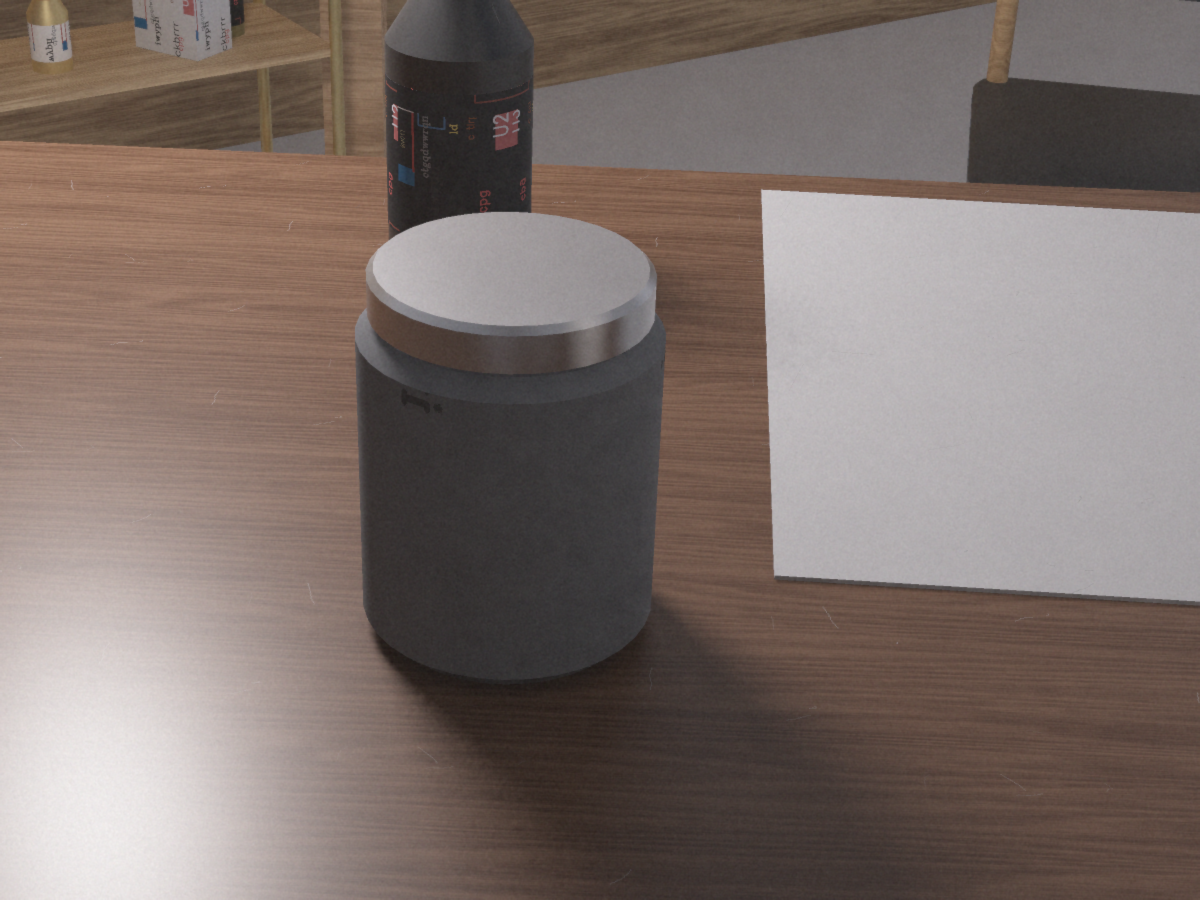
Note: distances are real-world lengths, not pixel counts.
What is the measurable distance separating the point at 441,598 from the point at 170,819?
0.094 m

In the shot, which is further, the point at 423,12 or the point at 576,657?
the point at 423,12

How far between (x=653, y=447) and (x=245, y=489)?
0.169 meters

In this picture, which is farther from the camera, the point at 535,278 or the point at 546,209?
the point at 546,209

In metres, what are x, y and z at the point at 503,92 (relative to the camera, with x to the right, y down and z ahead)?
(-0.038, -0.141, 0.763)

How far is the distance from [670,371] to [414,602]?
21.6 cm

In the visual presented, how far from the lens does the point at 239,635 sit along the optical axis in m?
0.573

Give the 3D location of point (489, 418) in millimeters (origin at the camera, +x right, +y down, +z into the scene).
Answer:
(-29, -8, 507)

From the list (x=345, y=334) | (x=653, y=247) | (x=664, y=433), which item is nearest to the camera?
(x=664, y=433)

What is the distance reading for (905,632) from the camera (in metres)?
0.586

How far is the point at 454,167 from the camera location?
0.771m

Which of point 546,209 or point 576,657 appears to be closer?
point 576,657

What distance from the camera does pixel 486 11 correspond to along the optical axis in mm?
755

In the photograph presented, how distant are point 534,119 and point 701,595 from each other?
318.9 cm

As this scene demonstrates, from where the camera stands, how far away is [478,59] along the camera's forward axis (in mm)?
752

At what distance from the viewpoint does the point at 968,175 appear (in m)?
2.276

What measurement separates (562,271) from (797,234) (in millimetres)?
334

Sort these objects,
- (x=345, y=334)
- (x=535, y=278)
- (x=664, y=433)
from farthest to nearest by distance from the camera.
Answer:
(x=345, y=334) > (x=664, y=433) > (x=535, y=278)

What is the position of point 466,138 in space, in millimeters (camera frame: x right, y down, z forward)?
(-53, -123, 766)

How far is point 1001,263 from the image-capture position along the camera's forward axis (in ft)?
2.713

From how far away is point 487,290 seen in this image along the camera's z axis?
51.8 centimetres

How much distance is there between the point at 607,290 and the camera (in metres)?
0.520

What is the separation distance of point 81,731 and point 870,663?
0.226 m
